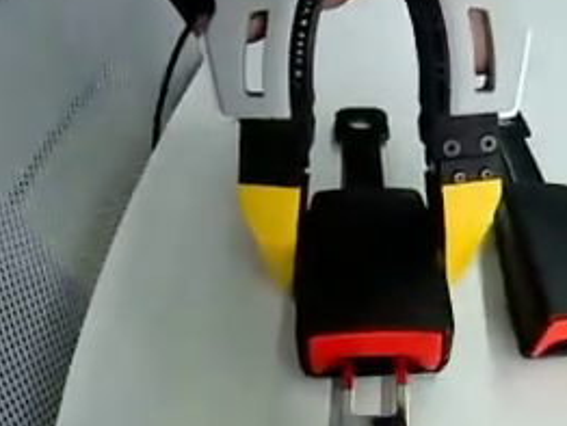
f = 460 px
Between the point at <505, 68> and the point at <154, 70>, which is at greater depth? Answer: the point at <154, 70>
Of the point at <156, 195> and the point at <310, 338>, which sits deeper in the scene? Answer: the point at <156, 195>
What distance separates the point at <156, 195> from the point at <505, 68>? Answer: 17.2 centimetres
For this image, determine the depth of the point at <468, 139>. Answer: 13.7 centimetres
What's the depth to the point at <85, 403>? Answer: 15.4 centimetres
distance camera the point at <275, 187> Answer: 15.1 centimetres
